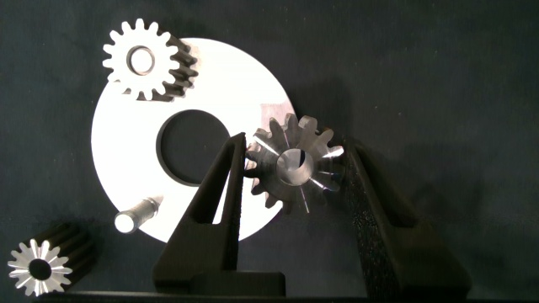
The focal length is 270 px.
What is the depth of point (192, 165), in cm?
18.3
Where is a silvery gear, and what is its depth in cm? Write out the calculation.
Pixel: (293, 165)
Opposite edges: (295, 115), (295, 205)
Size in the image = 205 - 115 = 90 px
True size ≈ 3.8 cm
Depth = focal length × true size / size in the image = 270 × 3.8 / 90 = 11.4 cm
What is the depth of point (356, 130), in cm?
17.7
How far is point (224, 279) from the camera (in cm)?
6.2
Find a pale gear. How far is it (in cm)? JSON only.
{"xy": [141, 61], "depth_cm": 14.3}
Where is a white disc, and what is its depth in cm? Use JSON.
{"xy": [126, 126], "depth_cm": 17.3}
